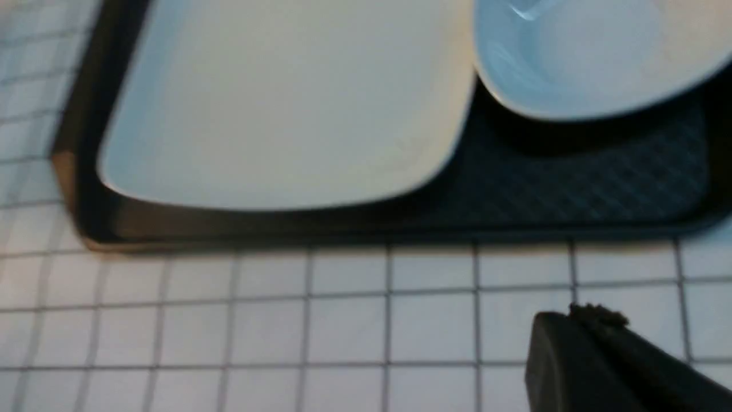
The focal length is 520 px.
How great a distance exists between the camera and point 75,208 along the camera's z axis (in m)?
0.355

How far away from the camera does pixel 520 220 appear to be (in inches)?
11.43

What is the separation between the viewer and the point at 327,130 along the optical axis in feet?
1.133

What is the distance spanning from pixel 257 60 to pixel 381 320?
0.698ft

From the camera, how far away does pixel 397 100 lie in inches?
13.27

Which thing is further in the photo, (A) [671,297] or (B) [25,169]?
(B) [25,169]

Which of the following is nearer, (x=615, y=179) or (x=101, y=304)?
(x=615, y=179)

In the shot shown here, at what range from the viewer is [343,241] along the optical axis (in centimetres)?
31.5

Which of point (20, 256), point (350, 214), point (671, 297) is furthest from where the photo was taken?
point (20, 256)

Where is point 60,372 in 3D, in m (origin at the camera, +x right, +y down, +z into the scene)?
(-0.212, 0.105, 0.350)

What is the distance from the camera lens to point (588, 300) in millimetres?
271

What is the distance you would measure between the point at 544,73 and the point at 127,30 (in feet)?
1.001

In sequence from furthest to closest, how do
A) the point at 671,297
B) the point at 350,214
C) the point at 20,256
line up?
the point at 20,256, the point at 350,214, the point at 671,297

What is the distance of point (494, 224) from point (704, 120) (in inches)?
4.80

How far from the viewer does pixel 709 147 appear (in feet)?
0.892

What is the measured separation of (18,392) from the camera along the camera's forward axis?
0.355m

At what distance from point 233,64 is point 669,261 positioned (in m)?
0.314

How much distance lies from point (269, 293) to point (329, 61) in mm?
164

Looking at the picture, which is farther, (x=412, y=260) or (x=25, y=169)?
(x=25, y=169)

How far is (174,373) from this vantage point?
326mm

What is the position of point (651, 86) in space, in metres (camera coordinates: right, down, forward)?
(0.143, -0.067, 0.271)

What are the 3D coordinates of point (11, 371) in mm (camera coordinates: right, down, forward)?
(-255, 109, 362)

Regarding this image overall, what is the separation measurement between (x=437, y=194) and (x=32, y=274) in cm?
30.2
